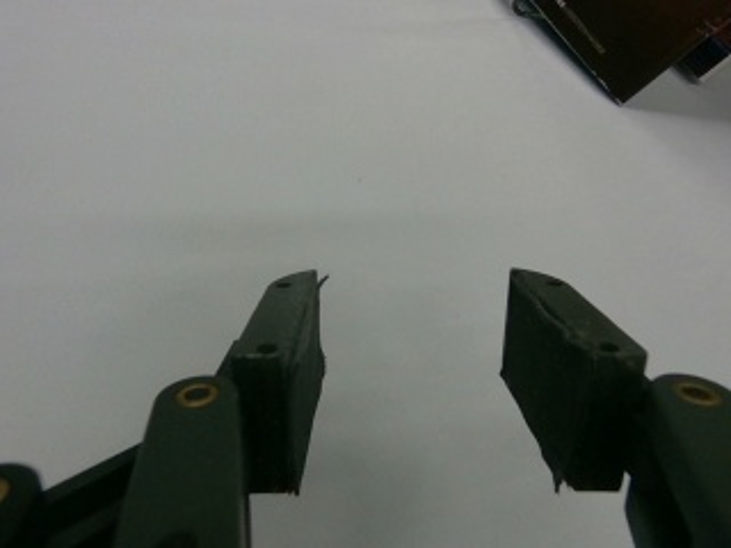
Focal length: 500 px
Could you estimate how far the spot at pixel <576, 42> is from the camera, in m? No need to be exact. Just the number.
0.25

The spot at pixel <108, 450> is how far from the camera, in m? No need to be exact. Just the number.
0.12

Which lies at a shorter distance from the camera: the spot at pixel <119, 202> or the spot at pixel <670, 144>?
spot at pixel <119, 202>

Please tell me the depth of the spot at pixel <519, 151> as seen from the camera. [m] No need to be exact. Just the number.
0.20

what's the real distance the spot at pixel <567, 26> to the spot at pixel <576, 42>
[m] No need to be exact. Just the number.
0.01

